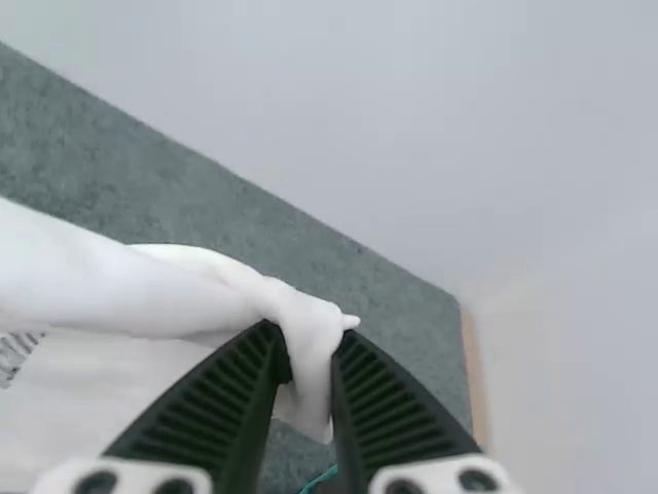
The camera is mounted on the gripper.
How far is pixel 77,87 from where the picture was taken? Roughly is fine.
45 cm

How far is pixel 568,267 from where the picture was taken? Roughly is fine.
58 cm

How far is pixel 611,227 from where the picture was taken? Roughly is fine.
54 cm

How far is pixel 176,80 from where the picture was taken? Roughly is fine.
45 cm

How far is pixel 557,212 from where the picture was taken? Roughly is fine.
54 cm

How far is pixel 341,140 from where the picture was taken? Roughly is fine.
48 cm

